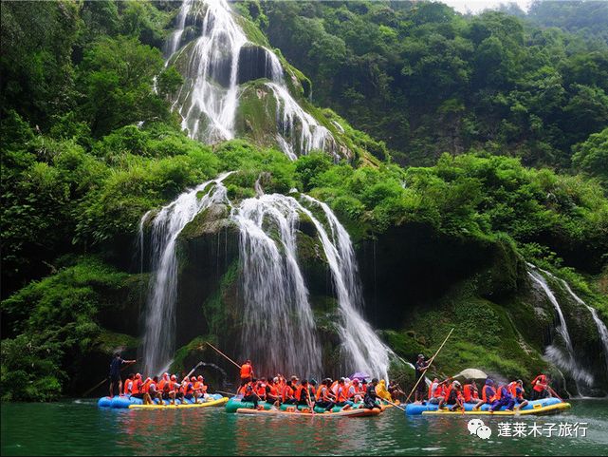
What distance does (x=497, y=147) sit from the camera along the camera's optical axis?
43.7 metres

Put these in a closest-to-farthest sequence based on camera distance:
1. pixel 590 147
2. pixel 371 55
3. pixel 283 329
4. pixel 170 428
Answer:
pixel 170 428
pixel 283 329
pixel 590 147
pixel 371 55

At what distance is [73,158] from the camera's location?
67.7ft

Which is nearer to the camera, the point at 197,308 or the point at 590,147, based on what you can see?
the point at 197,308

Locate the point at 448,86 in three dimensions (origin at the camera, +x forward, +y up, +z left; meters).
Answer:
(48.22, 11.72, -11.96)

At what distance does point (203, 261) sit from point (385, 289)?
6.77m

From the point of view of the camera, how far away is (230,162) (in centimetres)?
2417

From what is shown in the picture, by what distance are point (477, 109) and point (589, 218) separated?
24065 millimetres

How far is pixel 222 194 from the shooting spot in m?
20.0

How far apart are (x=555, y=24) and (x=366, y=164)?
60.6 meters

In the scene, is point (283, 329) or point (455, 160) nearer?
point (283, 329)

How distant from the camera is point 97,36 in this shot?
3161 centimetres

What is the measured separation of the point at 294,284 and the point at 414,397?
15.5ft

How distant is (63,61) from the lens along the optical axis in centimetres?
2525

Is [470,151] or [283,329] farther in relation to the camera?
[470,151]

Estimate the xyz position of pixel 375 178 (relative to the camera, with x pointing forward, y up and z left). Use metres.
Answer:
(22.44, 1.94, -2.75)

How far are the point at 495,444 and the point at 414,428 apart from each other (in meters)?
2.08

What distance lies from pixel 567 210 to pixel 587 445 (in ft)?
63.8

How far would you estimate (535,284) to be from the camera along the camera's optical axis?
2142 cm

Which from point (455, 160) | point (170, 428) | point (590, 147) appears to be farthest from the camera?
point (590, 147)

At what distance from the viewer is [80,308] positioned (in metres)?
16.6

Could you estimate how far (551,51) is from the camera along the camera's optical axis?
52.4 metres

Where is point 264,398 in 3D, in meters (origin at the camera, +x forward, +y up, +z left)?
(13.93, -4.07, 0.95)
